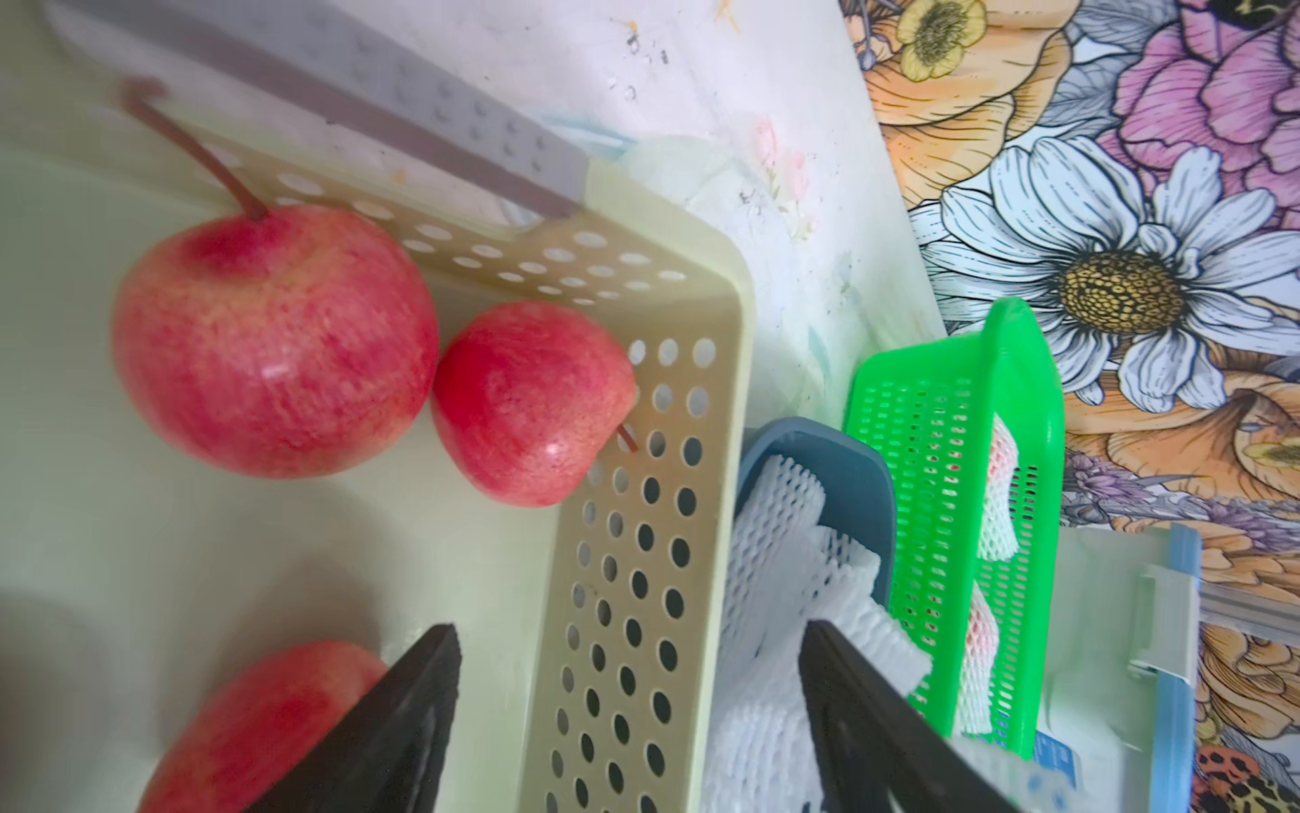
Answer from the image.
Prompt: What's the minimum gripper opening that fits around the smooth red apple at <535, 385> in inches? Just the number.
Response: 2.0

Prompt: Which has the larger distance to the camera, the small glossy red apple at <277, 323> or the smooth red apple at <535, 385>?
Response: smooth red apple

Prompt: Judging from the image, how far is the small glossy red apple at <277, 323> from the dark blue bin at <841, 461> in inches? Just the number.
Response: 9.8

